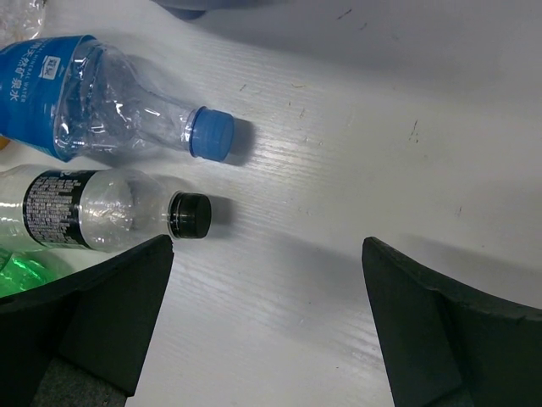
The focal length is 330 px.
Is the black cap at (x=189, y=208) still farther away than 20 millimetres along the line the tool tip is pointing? Yes.
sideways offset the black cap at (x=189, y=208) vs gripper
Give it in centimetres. 5.0 centimetres left.
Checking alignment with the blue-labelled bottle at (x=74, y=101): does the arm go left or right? Left.
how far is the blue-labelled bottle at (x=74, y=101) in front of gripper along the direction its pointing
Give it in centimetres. ~10.3 centimetres.
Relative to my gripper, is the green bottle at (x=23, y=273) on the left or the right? Left.
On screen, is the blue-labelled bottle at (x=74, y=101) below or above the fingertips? Above.
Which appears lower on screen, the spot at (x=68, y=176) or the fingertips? The fingertips.
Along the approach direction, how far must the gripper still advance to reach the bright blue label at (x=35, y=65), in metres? ~0.124 metres.
